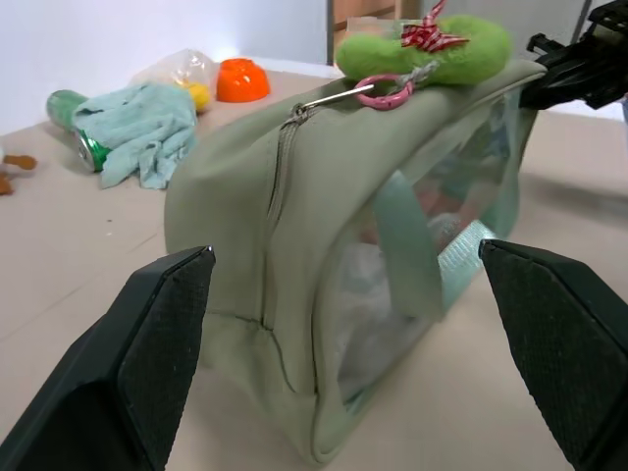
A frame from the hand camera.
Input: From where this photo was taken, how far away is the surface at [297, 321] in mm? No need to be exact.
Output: 150 mm
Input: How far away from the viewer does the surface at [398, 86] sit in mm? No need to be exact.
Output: 167 mm
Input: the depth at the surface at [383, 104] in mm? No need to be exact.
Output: 159 mm
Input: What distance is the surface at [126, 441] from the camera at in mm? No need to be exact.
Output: 61 mm
